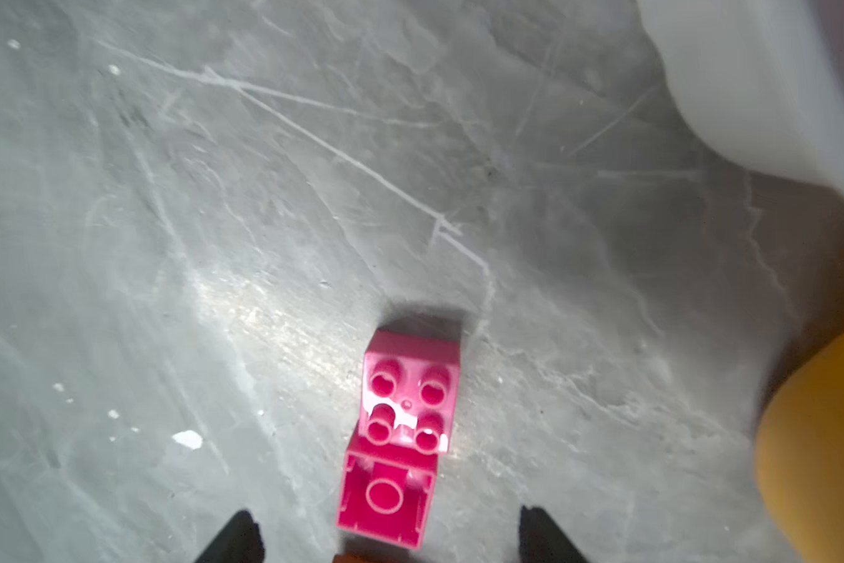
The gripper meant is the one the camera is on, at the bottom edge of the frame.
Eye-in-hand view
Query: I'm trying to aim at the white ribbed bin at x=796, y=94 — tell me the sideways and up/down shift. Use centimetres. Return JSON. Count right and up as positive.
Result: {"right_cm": 6.2, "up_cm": 8.5}
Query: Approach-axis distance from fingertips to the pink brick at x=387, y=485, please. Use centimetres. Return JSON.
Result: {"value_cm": 4.7}
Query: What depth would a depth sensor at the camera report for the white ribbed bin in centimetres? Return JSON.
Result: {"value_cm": 6.6}
